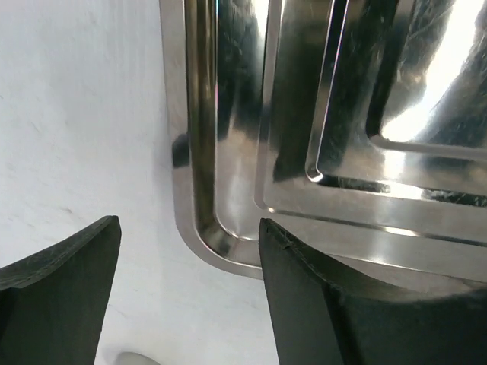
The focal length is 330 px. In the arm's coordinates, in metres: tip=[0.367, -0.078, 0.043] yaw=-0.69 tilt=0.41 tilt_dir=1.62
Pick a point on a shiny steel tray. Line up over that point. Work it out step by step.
Shiny steel tray: pixel (345, 102)
Spot straight below the gripper: (209, 183)
Offset right in the picture ≈ 0.057 m
Offset up in the picture ≈ 0.050 m
Picture right, in the arm's axes = (cos(yaw), sin(yaw)) = (cos(-0.69), sin(-0.69)) = (0.771, -0.637)
Picture up, in the arm's axes = (-sin(yaw), cos(yaw)) = (0.637, 0.771)
Move = offset right × picture right + offset up × picture up = 0.057 × (0.771, -0.637) + 0.050 × (0.637, 0.771) = (0.076, 0.002) m
Goal = tip + move = (0.367, -0.078) + (0.076, 0.002) = (0.443, -0.076) m
Distance to move = √(0.076² + 0.002²) = 0.076 m
Lined up before the move (within 0.02 m)? 0.076 ≥ 0.02, so no
